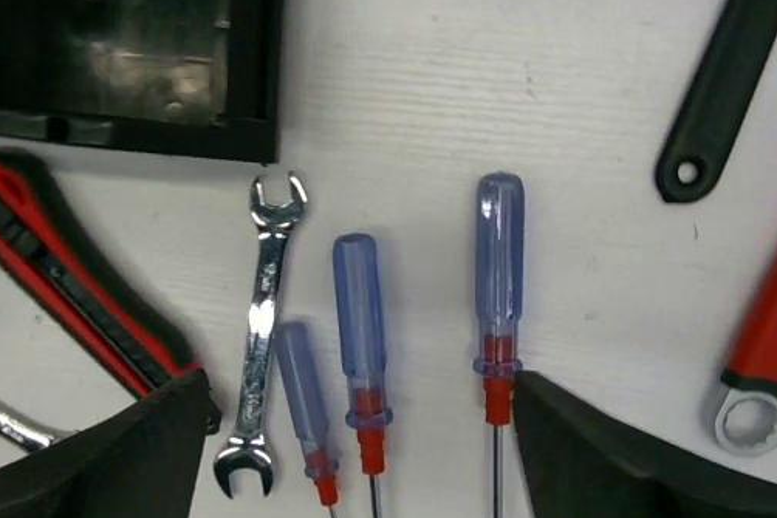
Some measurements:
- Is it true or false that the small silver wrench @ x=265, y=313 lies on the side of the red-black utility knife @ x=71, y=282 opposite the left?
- true
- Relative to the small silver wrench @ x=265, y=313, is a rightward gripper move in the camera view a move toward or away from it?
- away from
